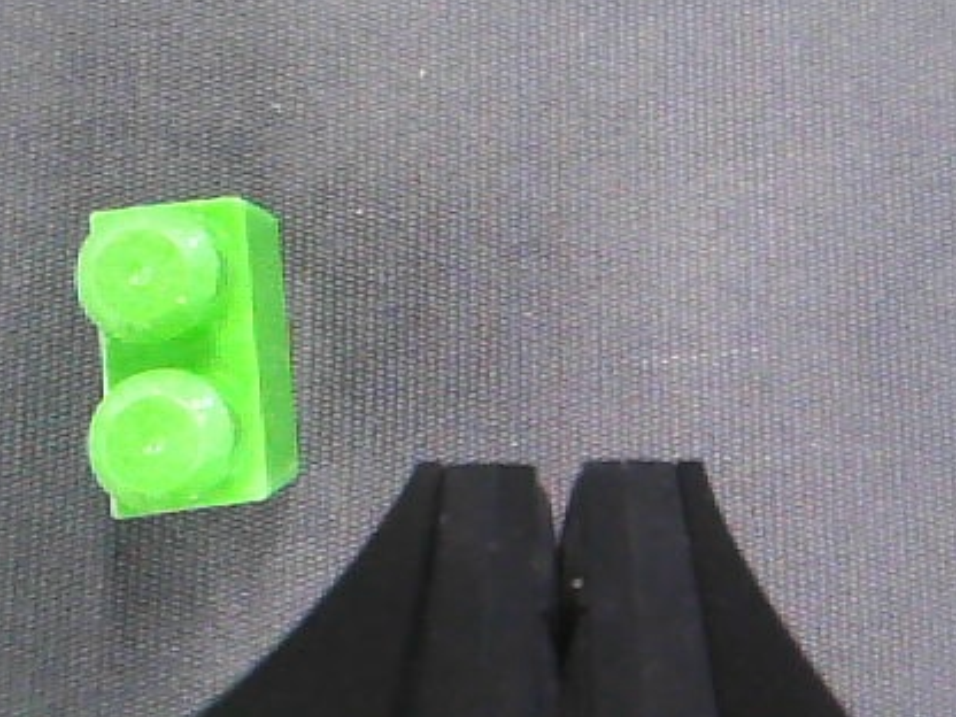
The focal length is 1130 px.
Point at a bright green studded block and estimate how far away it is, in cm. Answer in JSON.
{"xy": [180, 283], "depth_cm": 21.3}
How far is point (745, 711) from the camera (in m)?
0.07
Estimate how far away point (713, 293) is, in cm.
25.9
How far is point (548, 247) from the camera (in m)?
0.26
